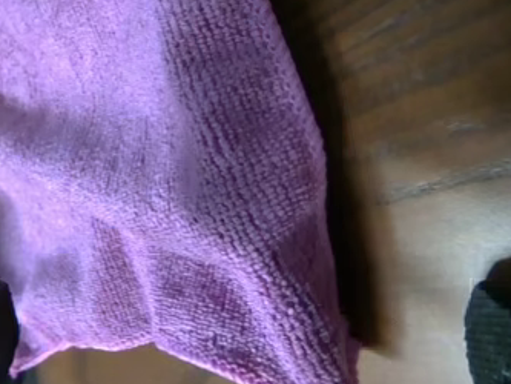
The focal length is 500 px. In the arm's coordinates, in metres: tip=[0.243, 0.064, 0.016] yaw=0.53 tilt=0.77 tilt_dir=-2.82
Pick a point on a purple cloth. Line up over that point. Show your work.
Purple cloth: pixel (126, 143)
Where the gripper would land: (261, 300)
Gap right in the image ≈ -0.060 m
Gap up in the image ≈ 0.018 m
Image right, in the arm's axes = (cos(yaw), sin(yaw)) = (cos(0.53), sin(0.53)) = (0.863, 0.506)
Image up, in the arm's axes = (-sin(yaw), cos(yaw)) = (-0.506, 0.863)
Move = gap right · image right + gap up · image up = -0.060 · (0.863, 0.506) + 0.018 · (-0.506, 0.863) = (-0.061, -0.015) m
Target = tip + move = (0.243, 0.064) + (-0.061, -0.015) = (0.182, 0.049) m
Length of the move = √((-0.061)² + (-0.015)²) = 0.063 m
Lined up to begin with (within 0.02 m)? 0.063 ≥ 0.02, so no
